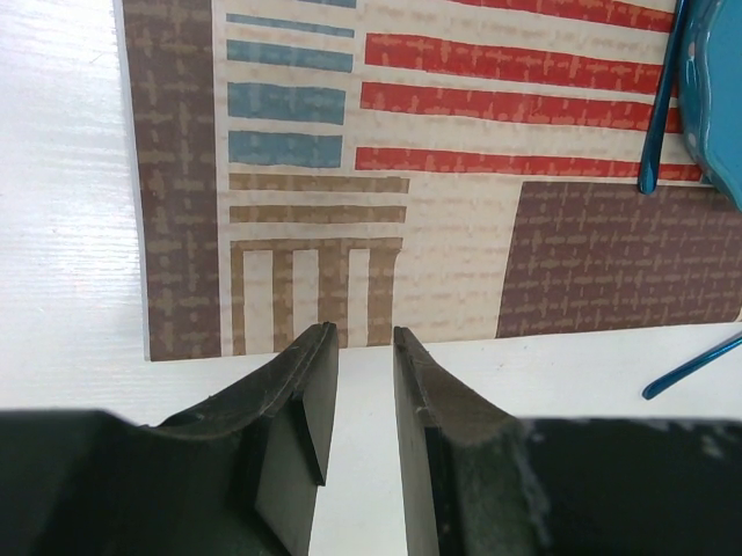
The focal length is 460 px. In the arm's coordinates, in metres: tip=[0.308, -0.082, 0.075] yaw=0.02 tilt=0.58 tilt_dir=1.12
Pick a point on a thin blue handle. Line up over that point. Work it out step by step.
Thin blue handle: at (655, 132)
Where the gripper would land: (327, 266)
Offset right in the picture: about 0.172 m
Offset up in the picture: about 0.057 m
Picture right, in the arm's axes = (cos(yaw), sin(yaw)) = (cos(0.02), sin(0.02)) = (1.000, 0.020)
Picture up, in the arm's axes = (-sin(yaw), cos(yaw)) = (-0.020, 1.000)
Move = offset right * picture right + offset up * picture up = 0.172 * (1.000, 0.020) + 0.057 * (-0.020, 1.000) = (0.171, 0.060) m
Target = tip + move = (0.308, -0.082) + (0.171, 0.060) = (0.479, -0.022) m
Distance to move = sqrt(0.171^2 + 0.060^2) = 0.181 m
Lined up already (within 0.02 m)? 0.181 >= 0.02, so no
